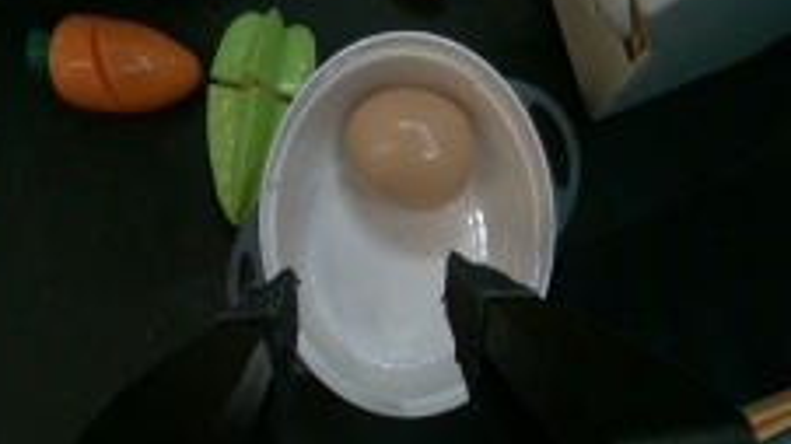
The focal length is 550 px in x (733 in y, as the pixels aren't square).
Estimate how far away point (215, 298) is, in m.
0.257
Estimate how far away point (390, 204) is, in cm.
25.6
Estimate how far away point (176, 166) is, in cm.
26.7
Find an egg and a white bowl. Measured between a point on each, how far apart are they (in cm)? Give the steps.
Egg: pixel (414, 148), depth ≈ 23.3 cm
White bowl: pixel (372, 270), depth ≈ 25.5 cm
Gap in the image plane ≈ 4.4 cm
Depth gap = 25.5 − 23.3 = 2.2 cm
Total distance = √(gap in the image plane² + depth gap²) = √(4.4² + 2.2²) = 4.9 cm
